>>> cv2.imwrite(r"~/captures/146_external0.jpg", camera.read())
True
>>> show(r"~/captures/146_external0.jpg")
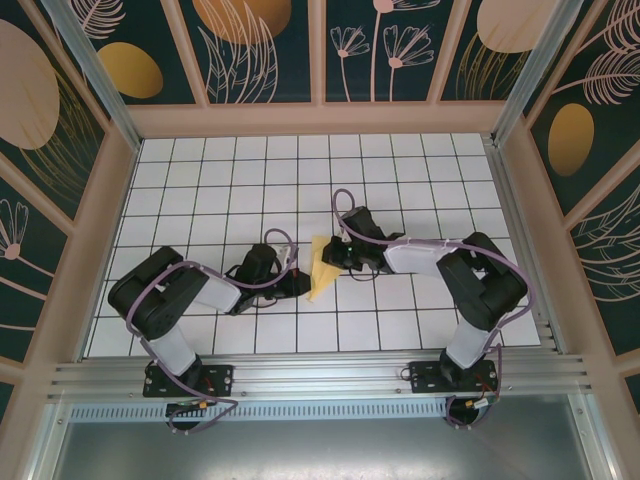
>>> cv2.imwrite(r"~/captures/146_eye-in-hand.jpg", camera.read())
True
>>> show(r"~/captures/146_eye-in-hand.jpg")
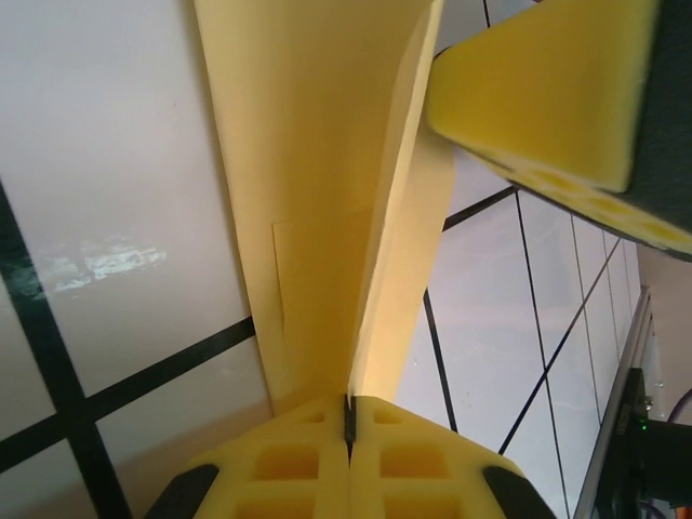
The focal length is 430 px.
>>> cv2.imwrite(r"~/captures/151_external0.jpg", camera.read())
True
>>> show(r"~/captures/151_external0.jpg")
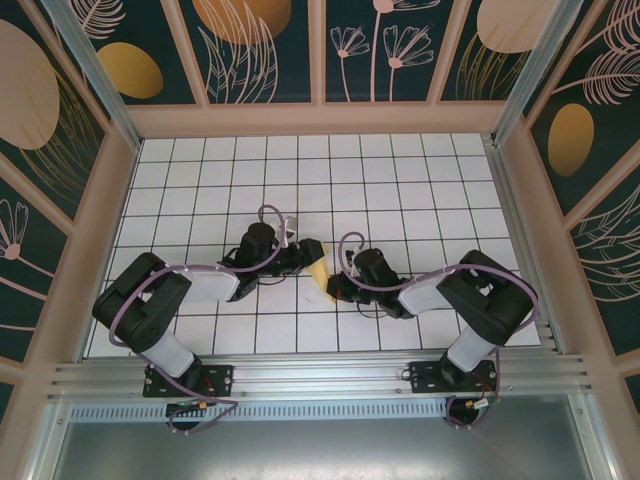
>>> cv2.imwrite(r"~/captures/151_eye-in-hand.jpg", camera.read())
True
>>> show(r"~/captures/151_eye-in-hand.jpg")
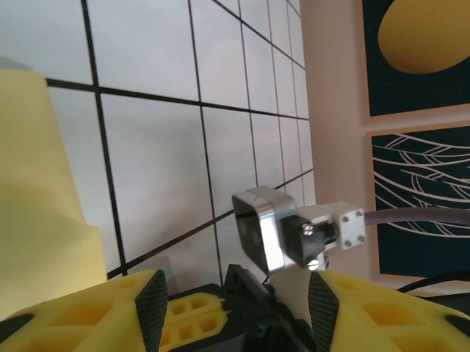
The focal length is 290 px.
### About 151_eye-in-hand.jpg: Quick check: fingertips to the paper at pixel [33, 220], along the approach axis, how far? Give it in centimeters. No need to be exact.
3 cm.

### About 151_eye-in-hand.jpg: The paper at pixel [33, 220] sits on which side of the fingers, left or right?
Left.

